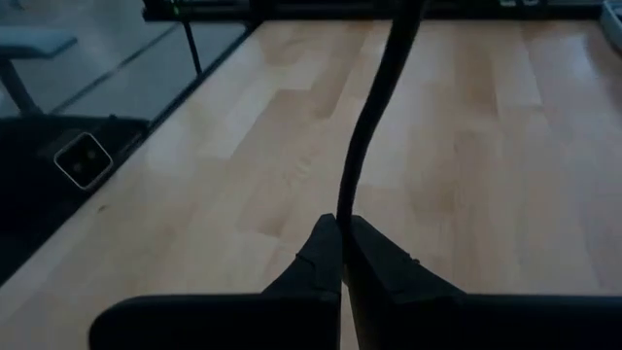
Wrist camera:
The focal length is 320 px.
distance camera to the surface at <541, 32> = 17 inches
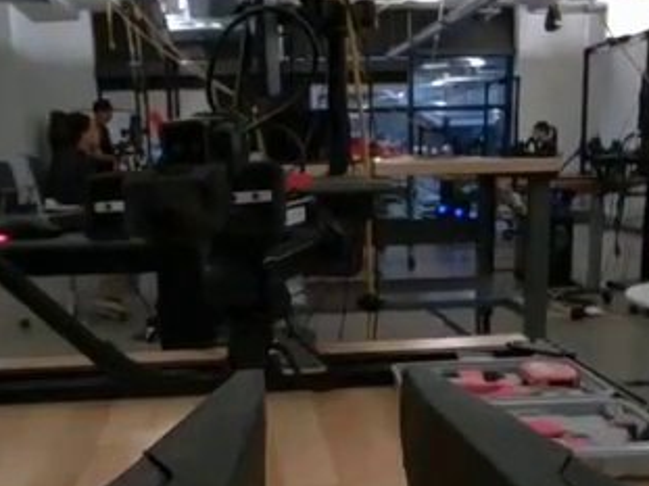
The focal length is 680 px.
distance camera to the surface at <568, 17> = 215 inches
